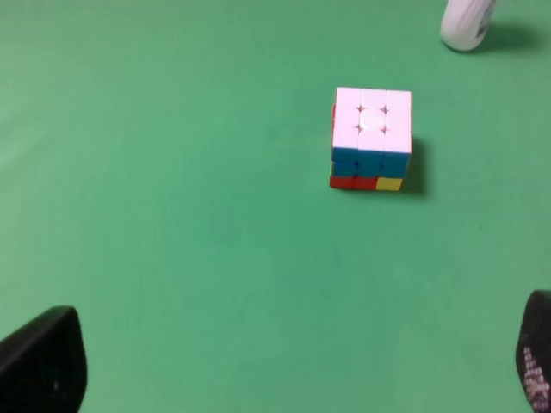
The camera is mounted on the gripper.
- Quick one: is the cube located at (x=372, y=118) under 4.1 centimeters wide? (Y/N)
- N
